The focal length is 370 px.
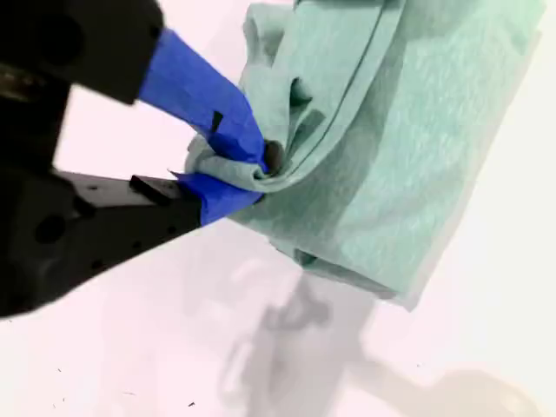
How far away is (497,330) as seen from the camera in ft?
0.477

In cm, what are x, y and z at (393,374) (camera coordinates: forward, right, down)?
(16.7, 4.2, 8.4)

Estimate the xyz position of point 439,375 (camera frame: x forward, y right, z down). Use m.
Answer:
(0.157, 0.058, 0.079)

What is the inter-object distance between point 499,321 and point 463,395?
1.45 inches

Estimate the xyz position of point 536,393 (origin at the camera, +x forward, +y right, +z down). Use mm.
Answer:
(137, 85, 76)

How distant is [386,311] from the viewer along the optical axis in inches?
6.69

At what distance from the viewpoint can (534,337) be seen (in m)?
0.139

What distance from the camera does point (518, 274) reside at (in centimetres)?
14.1

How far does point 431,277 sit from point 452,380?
4.4 centimetres

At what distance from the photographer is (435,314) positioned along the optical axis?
0.158 metres

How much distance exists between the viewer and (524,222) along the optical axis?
14.0cm

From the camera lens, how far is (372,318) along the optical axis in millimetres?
173

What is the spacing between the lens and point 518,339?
0.141 metres

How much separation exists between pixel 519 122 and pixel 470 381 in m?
0.111

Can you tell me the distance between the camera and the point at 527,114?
0.140 m
